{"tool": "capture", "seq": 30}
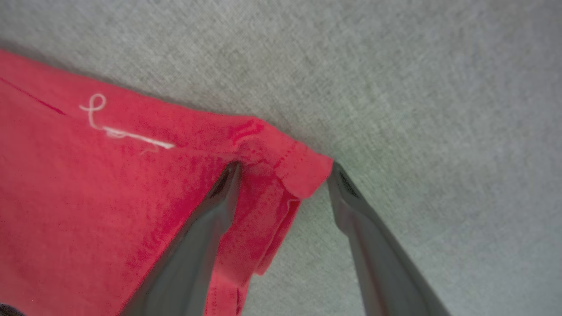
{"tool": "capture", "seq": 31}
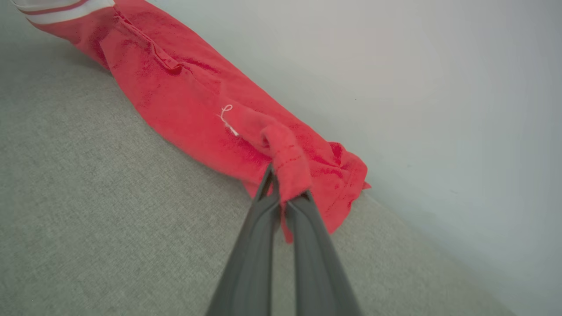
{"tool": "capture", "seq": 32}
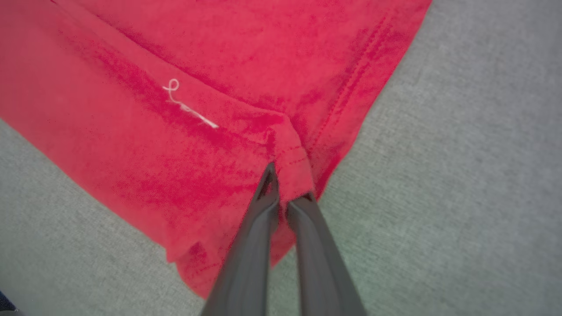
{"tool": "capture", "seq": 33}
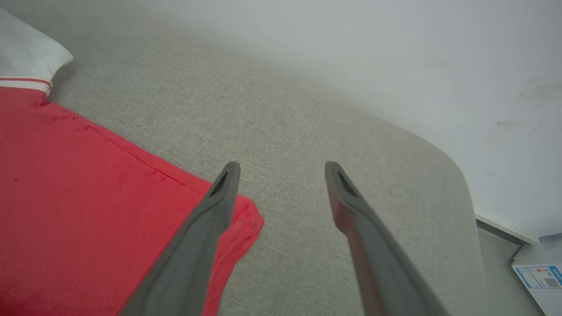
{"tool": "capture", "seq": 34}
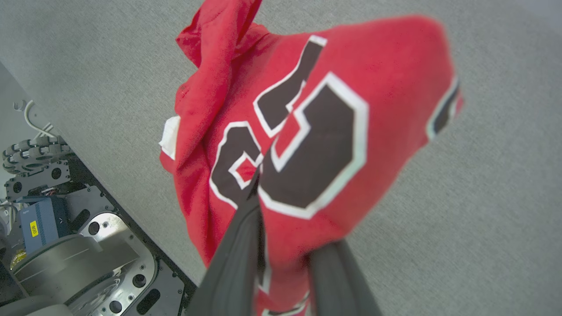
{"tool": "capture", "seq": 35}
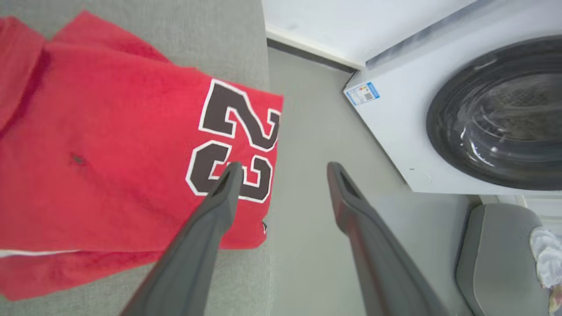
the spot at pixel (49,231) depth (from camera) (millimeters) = 129
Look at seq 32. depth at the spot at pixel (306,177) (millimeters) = 91
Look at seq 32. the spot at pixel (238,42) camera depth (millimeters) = 122
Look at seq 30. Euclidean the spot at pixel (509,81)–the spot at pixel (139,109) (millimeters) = 154
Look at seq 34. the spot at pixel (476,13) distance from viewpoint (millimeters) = 238
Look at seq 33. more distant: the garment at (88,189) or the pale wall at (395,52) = pale wall
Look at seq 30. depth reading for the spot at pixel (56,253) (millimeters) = 114
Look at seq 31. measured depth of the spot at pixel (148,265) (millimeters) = 155
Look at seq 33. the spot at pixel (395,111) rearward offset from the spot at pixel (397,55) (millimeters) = 94
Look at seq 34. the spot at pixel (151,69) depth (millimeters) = 233
